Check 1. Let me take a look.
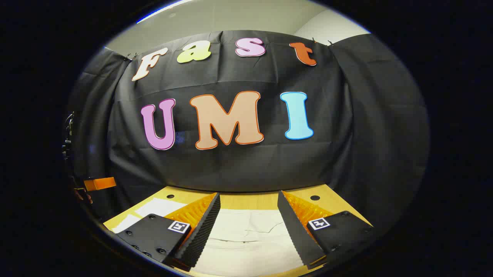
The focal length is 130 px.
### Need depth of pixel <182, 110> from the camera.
58.7cm.

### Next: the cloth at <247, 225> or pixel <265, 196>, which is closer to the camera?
The cloth at <247, 225>.

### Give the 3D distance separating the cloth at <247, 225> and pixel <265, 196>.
25.3cm.

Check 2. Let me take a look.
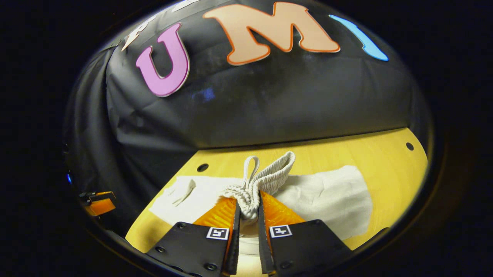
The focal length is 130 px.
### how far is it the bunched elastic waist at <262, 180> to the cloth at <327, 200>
16.2cm.

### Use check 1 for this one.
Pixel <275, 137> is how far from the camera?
61.8cm.

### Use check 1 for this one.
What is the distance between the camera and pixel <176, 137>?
61.0cm.

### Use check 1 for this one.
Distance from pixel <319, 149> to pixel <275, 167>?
29.0cm.

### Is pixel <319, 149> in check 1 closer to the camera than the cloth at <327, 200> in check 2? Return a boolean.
False

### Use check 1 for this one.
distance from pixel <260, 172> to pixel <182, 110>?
56.9cm.

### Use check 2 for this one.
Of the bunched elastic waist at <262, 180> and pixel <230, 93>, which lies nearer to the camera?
The bunched elastic waist at <262, 180>.

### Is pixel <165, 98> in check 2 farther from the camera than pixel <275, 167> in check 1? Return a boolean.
False

